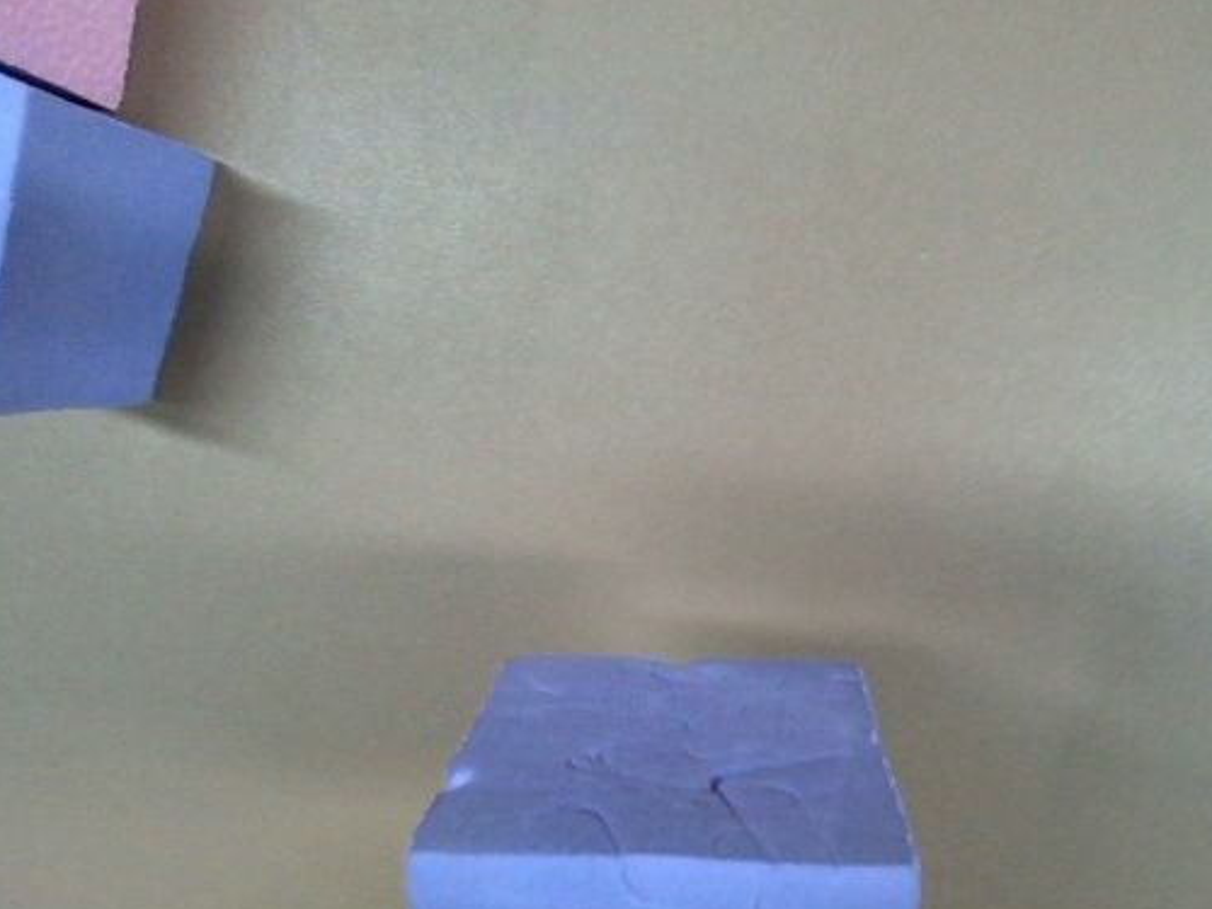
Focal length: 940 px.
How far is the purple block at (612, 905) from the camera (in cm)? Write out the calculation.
Actual size ≈ 6.0 cm
Endpoints: (410, 905), (917, 905)
Apparent size = 917 − 410 = 507 px
Depth = focal length × actual size / apparent size = 940 × 6.0 / 507 = 11.1 cm
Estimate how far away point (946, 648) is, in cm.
25.1
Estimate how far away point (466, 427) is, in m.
0.24
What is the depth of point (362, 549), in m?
0.24
